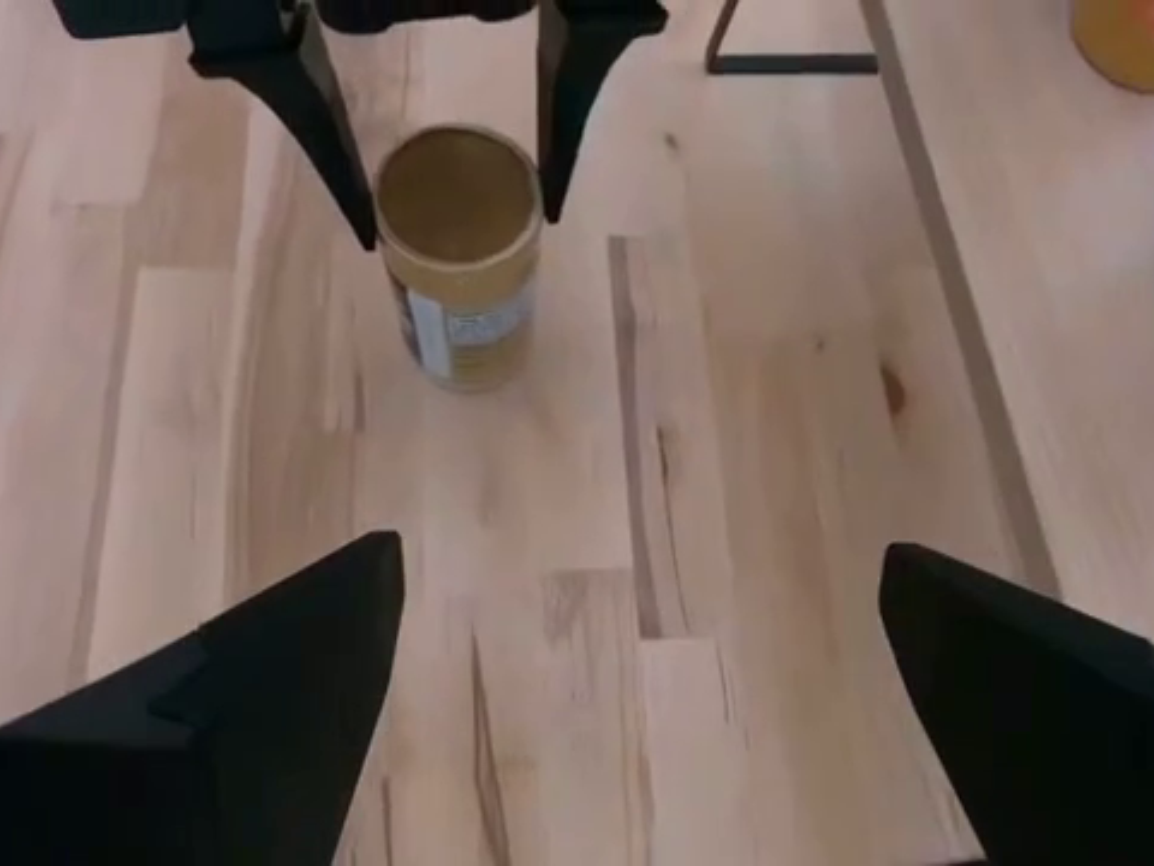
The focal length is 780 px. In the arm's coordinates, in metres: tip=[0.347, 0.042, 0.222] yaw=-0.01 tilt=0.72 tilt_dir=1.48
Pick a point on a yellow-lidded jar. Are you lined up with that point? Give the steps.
Yellow-lidded jar: pixel (1150, 39)
Where the gripper would land if lowered vertically: (561, 679)
Error right in the image ≈ 0.176 m
Error up in the image ≈ 0.184 m
Image right, in the arm's axes = (cos(yaw), sin(yaw)) = (cos(-0.01), sin(-0.01)) = (1.000, -0.010)
Image up, in the arm's axes = (-sin(yaw), cos(yaw)) = (0.010, 1.000)
Move = error right × image right + error up × image up = 0.176 × (1.000, -0.010) + 0.184 × (0.010, 1.000) = (0.178, 0.182) m
Target = tip + move = (0.347, 0.042) + (0.178, 0.182) = (0.525, 0.224) m
Distance to move = √(0.178² + 0.182²) = 0.255 m
Lined up (within 0.02 m)? 0.255 ≥ 0.02, so no
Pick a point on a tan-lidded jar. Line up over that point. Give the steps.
Tan-lidded jar: pixel (460, 200)
Where the gripper would land if lowered vertically: (561, 679)
Error right in the image ≈ -0.041 m
Error up in the image ≈ 0.146 m
Image right, in the arm's axes = (cos(yaw), sin(yaw)) = (cos(-0.01), sin(-0.01)) = (1.000, -0.010)
Image up, in the arm's axes = (-sin(yaw), cos(yaw)) = (0.010, 1.000)
Move = error right × image right + error up × image up = -0.041 × (1.000, -0.010) + 0.146 × (0.010, 1.000) = (-0.040, 0.146) m
Target = tip + move = (0.347, 0.042) + (-0.040, 0.146) = (0.307, 0.188) m
Distance to move = √((-0.040)² + 0.146²) = 0.151 m
Lined up already (within 0.02 m)? 0.151 ≥ 0.02, so no
